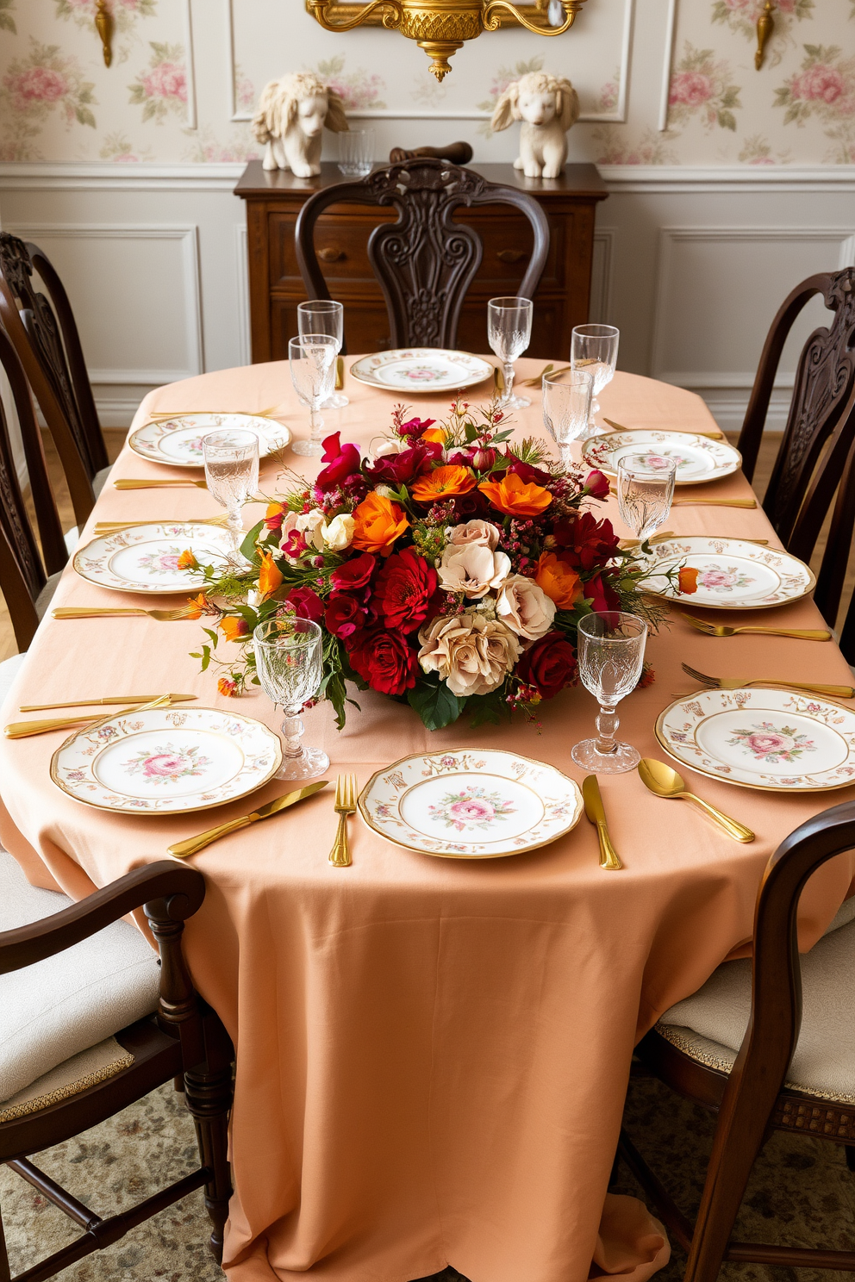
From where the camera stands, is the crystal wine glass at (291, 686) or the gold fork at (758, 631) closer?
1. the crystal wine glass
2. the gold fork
1
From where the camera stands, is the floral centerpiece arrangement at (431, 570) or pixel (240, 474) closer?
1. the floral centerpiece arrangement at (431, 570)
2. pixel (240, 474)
1
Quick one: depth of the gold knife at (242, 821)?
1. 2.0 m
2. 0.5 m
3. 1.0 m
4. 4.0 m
1
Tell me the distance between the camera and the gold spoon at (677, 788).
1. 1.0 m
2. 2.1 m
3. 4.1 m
2
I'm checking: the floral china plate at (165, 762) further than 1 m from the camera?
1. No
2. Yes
2
